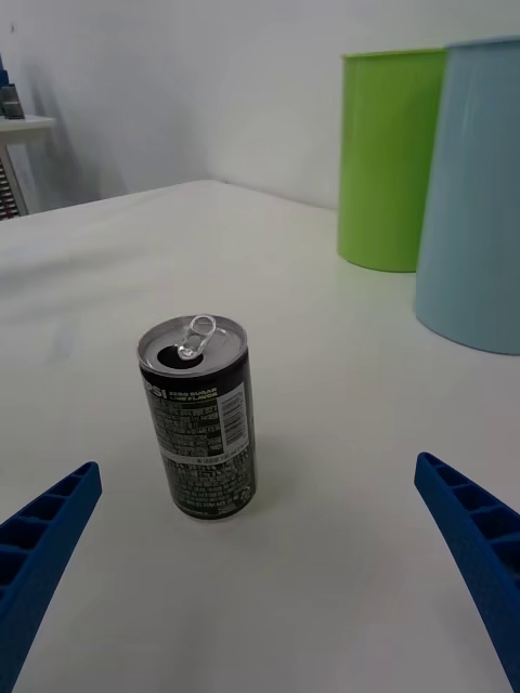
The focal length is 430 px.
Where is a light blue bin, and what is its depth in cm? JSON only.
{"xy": [468, 275], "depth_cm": 34.7}
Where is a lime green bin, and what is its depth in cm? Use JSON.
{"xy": [389, 114], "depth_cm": 42.3}
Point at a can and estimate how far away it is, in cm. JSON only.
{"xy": [197, 386], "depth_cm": 18.3}
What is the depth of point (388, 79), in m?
0.408
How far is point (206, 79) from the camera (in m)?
0.874
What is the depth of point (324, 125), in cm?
69.3
